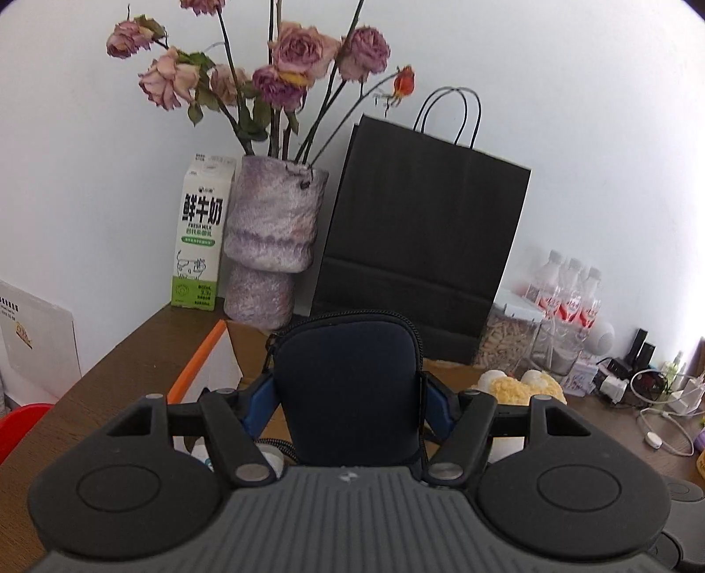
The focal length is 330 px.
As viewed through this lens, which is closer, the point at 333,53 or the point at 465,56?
the point at 333,53

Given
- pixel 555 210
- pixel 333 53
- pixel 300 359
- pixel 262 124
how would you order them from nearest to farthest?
pixel 300 359 < pixel 333 53 < pixel 262 124 < pixel 555 210

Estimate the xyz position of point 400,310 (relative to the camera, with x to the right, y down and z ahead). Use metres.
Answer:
(0.070, 0.022, 0.458)

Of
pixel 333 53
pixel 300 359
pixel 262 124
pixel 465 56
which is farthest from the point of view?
pixel 465 56

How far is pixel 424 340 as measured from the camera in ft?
1.536

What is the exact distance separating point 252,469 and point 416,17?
2.084 ft

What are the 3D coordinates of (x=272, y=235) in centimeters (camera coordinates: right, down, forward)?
(-9.9, -7.6, 40.7)

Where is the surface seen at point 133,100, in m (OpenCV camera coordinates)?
(-0.411, -0.370, 0.440)

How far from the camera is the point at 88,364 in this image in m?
0.619

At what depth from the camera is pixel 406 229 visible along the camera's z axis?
0.427m

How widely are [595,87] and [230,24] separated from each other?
72.2 centimetres

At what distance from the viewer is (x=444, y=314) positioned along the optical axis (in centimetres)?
45.8

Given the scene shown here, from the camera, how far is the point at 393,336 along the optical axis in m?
0.132

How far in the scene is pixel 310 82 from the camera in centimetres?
30.5

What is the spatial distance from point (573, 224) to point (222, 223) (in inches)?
24.73

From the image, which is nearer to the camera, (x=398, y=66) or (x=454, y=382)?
(x=454, y=382)

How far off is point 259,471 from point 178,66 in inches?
15.11

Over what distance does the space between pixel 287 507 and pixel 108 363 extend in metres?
0.357

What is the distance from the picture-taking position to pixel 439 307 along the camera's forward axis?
1.496 ft

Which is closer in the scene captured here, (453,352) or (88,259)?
(453,352)

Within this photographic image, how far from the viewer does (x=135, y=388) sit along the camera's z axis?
0.898ft

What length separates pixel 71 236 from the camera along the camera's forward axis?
20.44 inches

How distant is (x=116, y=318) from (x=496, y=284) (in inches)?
28.79
